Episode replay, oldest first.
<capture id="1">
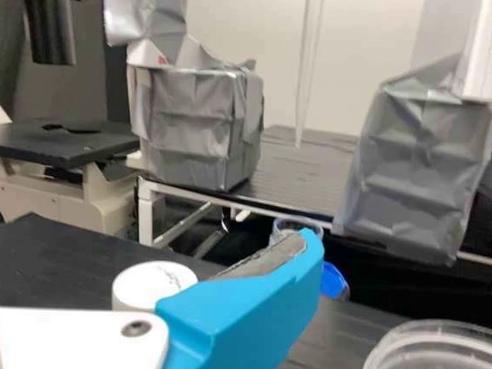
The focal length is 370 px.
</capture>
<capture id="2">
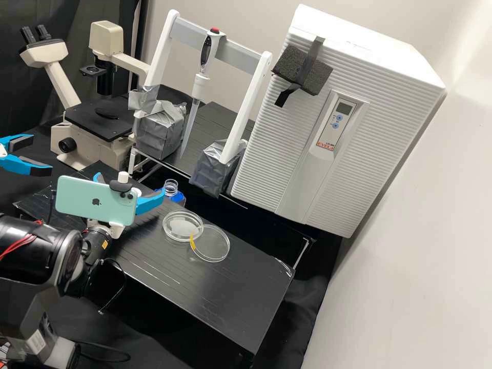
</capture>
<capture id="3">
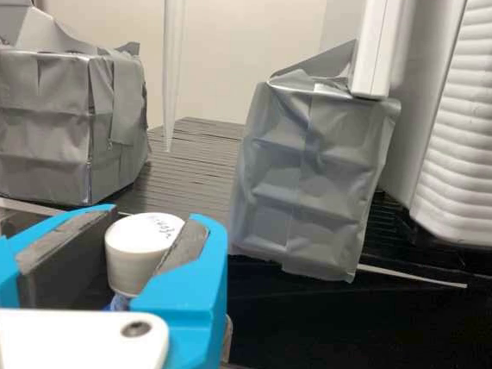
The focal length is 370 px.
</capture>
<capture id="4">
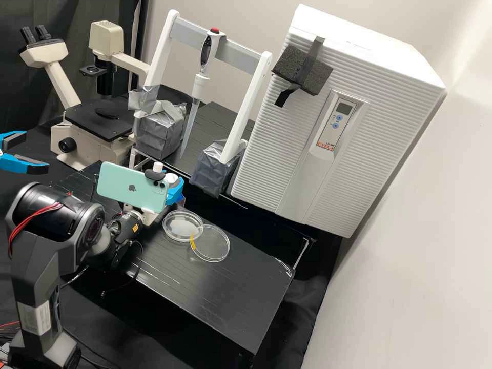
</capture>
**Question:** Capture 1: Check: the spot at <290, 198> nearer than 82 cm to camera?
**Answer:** Yes

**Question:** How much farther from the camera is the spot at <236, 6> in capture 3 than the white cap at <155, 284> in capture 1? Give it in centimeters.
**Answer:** 56 cm

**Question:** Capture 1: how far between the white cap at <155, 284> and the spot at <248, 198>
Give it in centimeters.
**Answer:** Roughly 20 cm

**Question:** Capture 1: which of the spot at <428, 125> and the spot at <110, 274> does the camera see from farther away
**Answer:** The spot at <428, 125>

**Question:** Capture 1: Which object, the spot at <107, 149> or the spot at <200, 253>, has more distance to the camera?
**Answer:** The spot at <200, 253>

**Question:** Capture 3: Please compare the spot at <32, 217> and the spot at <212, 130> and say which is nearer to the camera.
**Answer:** The spot at <32, 217>

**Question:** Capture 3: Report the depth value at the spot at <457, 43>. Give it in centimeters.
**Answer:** Roughly 21 cm

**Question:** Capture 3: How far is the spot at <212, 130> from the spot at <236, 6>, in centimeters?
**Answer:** Roughly 25 cm

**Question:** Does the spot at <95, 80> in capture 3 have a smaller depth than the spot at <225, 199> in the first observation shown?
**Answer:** Yes

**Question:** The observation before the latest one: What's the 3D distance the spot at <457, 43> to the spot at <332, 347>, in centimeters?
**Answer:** Roughly 34 cm

